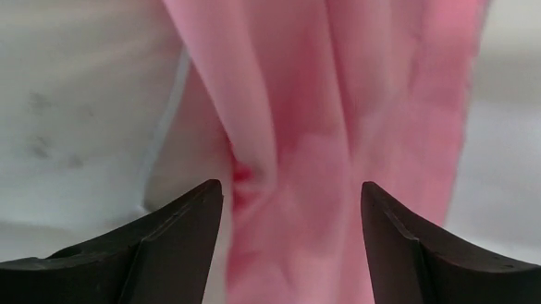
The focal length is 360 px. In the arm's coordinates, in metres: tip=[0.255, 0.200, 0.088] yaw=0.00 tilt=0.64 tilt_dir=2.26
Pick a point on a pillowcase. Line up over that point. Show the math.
Pillowcase: pixel (314, 154)
Where the gripper would land: (314, 166)
Gap right in the image: about -0.001 m
Gap up in the image: about 0.005 m
Image right, in the arm's axes = (cos(yaw), sin(yaw)) = (cos(0.00), sin(0.00)) = (1.000, 0.000)
Image up, in the arm's axes = (-sin(yaw), cos(yaw)) = (0.000, 1.000)
Move = gap right * image right + gap up * image up = -0.001 * (1.000, 0.000) + 0.005 * (0.000, 1.000) = (-0.001, 0.005) m
New position = tip + move = (0.255, 0.200) + (-0.001, 0.005) = (0.254, 0.205) m
Length of the move = sqrt((-0.001)^2 + 0.005^2) = 0.005 m
Lined up before the move (within 0.02 m)? 0.005 < 0.02, so yes
